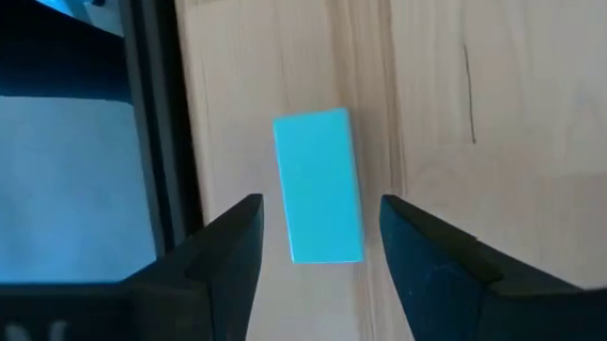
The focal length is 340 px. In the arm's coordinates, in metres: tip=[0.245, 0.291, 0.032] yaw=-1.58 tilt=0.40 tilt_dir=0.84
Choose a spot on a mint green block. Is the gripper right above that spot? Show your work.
Mint green block: at (317, 201)
Where the gripper would land: (336, 196)
Gap right in the image ≈ -0.007 m
Gap up in the image ≈ -0.003 m
Image right, in the arm's axes = (cos(yaw), sin(yaw)) = (cos(-1.58), sin(-1.58)) = (-0.009, -1.000)
Image up, in the arm's axes = (-sin(yaw), cos(yaw)) = (1.000, -0.009)
Move = gap right · image right + gap up · image up = -0.007 · (-0.009, -1.000) + (-0.003) · (1.000, -0.009) = (-0.003, 0.007) m
Target = tip + move = (0.245, 0.291) + (-0.003, 0.007) = (0.242, 0.298) m
Distance to move = √((-0.003)² + 0.007²) = 0.008 m
Lined up (within 0.02 m)? 0.008 < 0.02, so yes
